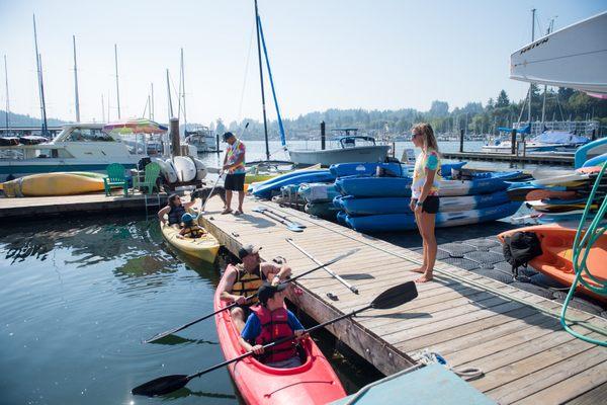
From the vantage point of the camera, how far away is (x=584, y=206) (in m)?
5.47

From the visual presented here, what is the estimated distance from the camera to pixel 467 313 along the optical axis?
4.45 meters

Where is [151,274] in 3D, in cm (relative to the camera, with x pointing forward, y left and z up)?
(868, 320, -152)

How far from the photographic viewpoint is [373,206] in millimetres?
8633

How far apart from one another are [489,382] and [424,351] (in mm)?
569

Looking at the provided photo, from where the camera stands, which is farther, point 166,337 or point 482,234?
point 482,234

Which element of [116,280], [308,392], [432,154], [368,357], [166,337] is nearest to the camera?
[308,392]

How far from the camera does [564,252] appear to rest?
546 centimetres

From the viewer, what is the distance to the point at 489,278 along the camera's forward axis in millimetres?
5461

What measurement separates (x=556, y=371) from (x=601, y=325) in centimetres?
110

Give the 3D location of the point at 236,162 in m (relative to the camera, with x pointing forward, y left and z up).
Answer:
(9.98, 1.63, 0.97)

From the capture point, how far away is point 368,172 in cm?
1067

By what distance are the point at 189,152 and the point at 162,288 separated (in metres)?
17.8

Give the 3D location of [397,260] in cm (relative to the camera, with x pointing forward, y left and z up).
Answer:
(649, -147, -91)

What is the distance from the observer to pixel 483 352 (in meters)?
3.67

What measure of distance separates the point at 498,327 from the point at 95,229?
1216 cm

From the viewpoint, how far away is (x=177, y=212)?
34.4ft

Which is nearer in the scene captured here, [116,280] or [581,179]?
[581,179]

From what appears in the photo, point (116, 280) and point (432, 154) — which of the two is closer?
point (432, 154)

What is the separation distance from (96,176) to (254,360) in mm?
15759

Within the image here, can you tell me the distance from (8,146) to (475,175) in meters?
19.5

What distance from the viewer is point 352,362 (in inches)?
207

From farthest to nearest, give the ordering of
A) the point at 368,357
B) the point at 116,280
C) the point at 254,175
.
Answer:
1. the point at 254,175
2. the point at 116,280
3. the point at 368,357
